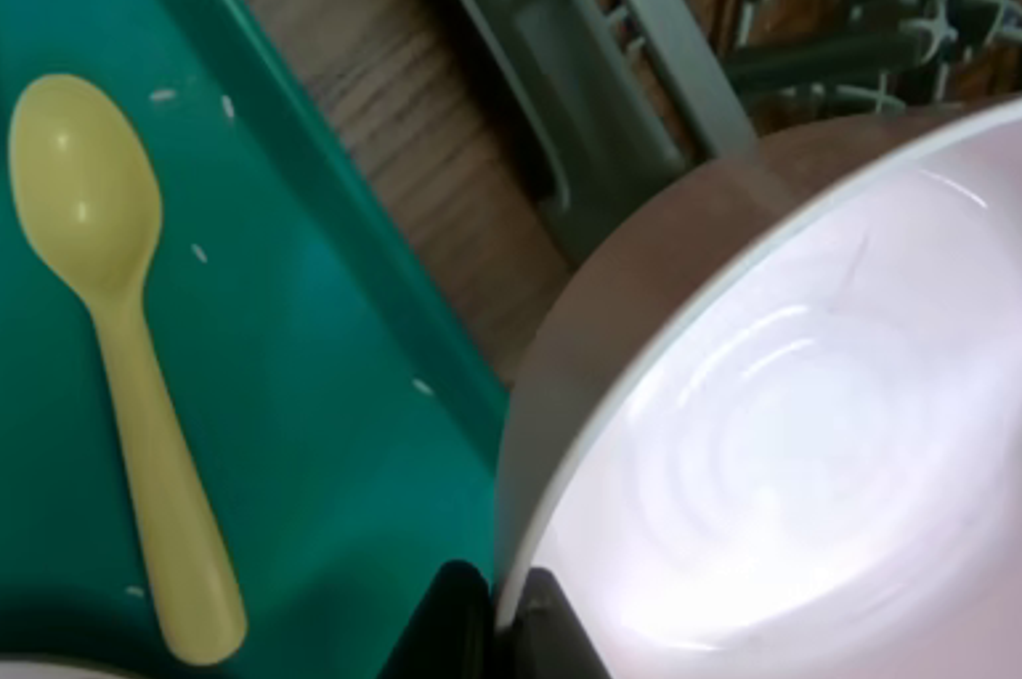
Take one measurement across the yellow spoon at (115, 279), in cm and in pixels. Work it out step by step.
Real size ≈ 15.7 cm
Endpoints: (45, 77), (240, 641)
Size in pixels = √((240 − 45)² + (641 − 77)²) = 597 px
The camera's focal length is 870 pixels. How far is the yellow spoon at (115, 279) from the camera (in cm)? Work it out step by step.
Depth = focal length × real size / size in pixels = 870 × 15.7 / 597 = 22.9 cm
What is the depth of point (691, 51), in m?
0.158
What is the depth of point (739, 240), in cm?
7.7
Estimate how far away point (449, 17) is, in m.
0.245
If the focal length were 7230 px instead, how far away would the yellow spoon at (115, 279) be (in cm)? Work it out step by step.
Depth = focal length × real size / size in pixels = 7230 × 15.7 / 597 = 190.1 cm
